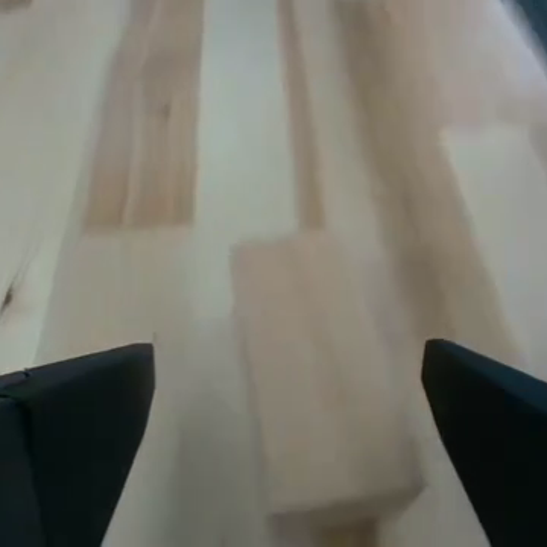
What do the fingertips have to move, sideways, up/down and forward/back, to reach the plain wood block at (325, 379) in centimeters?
1.1 centimeters to the right / 1.2 centimeters down / 1.3 centimeters forward

